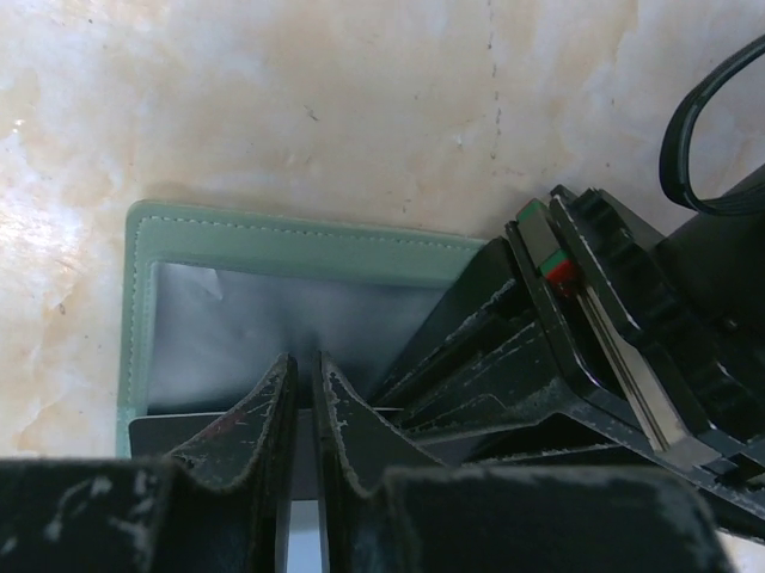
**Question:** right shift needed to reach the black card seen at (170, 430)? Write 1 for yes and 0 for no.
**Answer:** 0

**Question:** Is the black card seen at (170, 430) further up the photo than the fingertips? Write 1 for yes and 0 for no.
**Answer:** 0.

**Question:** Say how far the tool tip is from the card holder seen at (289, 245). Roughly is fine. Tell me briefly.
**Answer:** Looks like 34 mm.

